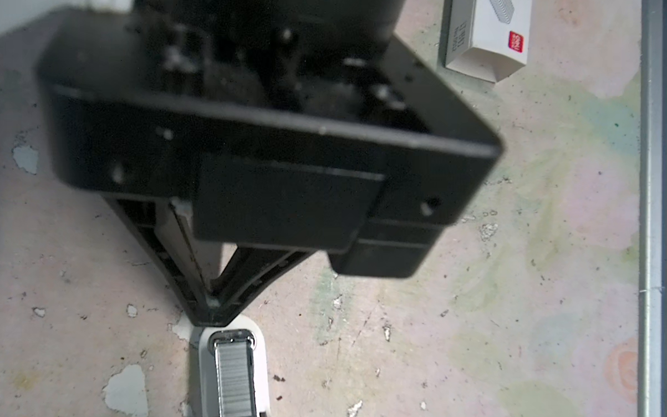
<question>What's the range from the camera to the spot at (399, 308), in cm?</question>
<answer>I'd estimate 18 cm.</answer>
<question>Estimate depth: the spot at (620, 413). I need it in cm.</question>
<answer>Depth: 20 cm.</answer>
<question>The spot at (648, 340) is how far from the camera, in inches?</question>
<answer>It's roughly 9 in from the lens.</answer>
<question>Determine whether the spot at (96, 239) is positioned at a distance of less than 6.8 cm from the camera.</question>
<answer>no</answer>
